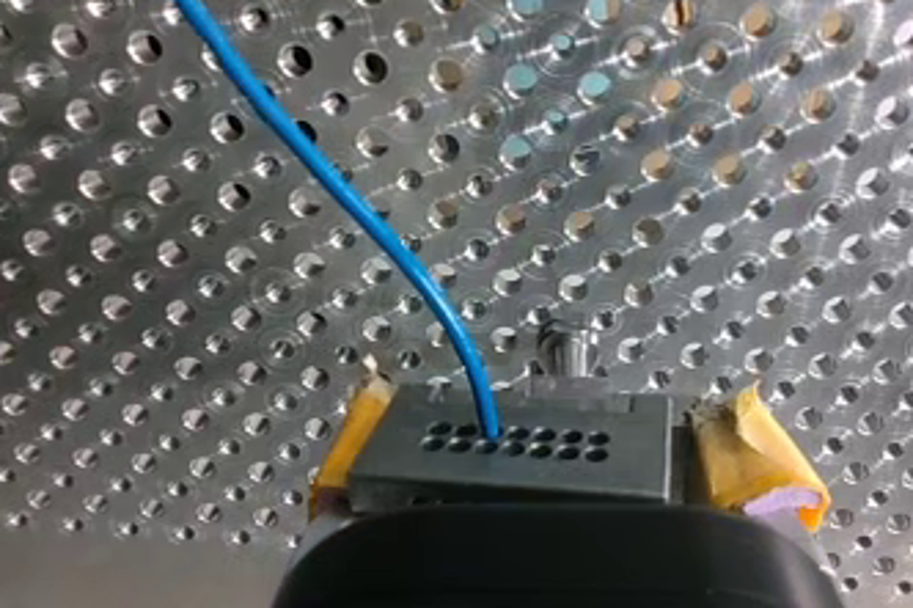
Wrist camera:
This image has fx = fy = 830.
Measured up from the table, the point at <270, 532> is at 0.0 cm.
